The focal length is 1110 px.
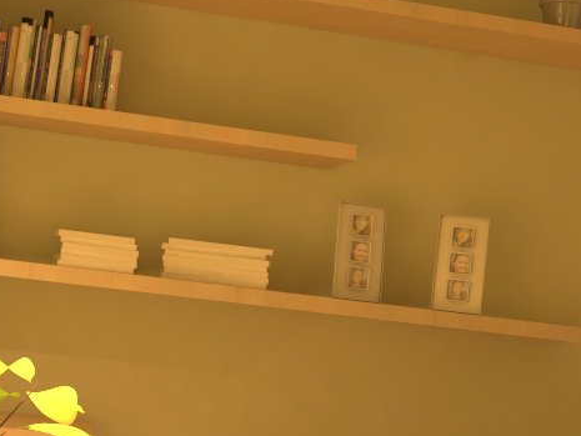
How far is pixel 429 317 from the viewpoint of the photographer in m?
2.91

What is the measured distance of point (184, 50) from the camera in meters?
3.10

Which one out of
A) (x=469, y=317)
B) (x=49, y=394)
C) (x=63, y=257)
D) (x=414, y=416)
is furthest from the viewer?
(x=414, y=416)

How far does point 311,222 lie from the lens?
10.4ft

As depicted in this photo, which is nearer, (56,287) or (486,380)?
(56,287)

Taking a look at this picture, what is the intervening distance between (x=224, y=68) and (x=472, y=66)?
2.44ft

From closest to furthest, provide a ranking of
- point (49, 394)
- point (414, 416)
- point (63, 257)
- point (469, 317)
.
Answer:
point (49, 394), point (63, 257), point (469, 317), point (414, 416)

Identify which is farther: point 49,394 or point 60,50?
point 60,50

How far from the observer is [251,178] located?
3131mm

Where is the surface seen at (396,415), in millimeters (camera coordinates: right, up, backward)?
(298, -556, -3194)

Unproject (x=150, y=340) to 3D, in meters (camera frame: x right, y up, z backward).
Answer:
(-0.39, -0.34, -3.05)

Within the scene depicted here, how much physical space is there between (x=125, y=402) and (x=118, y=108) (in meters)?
0.81

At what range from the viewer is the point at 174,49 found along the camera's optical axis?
3.10m

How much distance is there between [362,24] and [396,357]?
948 mm

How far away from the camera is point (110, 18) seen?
3060 mm

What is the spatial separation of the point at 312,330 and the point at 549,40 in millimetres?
1031

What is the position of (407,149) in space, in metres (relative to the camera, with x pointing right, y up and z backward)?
(0.34, 0.20, -3.23)

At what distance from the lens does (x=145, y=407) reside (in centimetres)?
304

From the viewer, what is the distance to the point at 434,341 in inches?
127

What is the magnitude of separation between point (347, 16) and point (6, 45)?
3.00ft

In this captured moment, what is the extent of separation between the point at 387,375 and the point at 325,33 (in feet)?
3.26

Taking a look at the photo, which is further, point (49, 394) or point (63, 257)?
point (63, 257)

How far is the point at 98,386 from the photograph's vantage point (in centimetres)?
302
